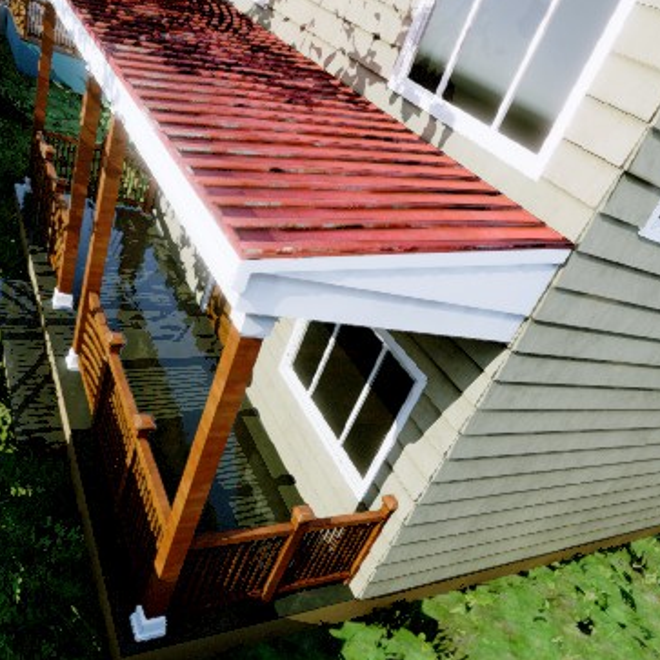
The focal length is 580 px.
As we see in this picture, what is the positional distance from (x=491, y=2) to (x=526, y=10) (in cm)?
37

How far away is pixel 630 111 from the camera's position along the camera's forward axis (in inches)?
129

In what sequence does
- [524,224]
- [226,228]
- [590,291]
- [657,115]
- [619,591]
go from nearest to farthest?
1. [226,228]
2. [657,115]
3. [524,224]
4. [590,291]
5. [619,591]

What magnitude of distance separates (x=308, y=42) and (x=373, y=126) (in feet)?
7.51

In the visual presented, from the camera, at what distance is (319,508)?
5621 mm

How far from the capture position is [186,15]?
22.5 feet

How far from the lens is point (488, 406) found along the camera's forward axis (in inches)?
160

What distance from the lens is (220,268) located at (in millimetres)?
2756

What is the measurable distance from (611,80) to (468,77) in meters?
1.31

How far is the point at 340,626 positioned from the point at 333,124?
426 centimetres

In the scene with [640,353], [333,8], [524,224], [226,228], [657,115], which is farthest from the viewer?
[333,8]

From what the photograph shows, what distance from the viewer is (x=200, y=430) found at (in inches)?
132

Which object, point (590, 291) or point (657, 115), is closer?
point (657, 115)

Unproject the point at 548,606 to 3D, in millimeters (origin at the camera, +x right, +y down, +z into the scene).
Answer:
(2535, 3212, 6187)

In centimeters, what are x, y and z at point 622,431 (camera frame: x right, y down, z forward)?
(290, 101, 540)

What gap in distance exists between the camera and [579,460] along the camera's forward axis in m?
5.33

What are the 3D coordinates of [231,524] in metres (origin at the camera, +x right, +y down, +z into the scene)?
(-0.88, 1.80, 5.27)

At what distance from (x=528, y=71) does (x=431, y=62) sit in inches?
41.9

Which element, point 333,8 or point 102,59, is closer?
point 102,59

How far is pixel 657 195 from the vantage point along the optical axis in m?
3.54

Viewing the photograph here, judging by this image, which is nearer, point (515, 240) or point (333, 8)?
point (515, 240)

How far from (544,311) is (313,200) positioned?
1.66 meters

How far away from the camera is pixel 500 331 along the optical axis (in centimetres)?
370
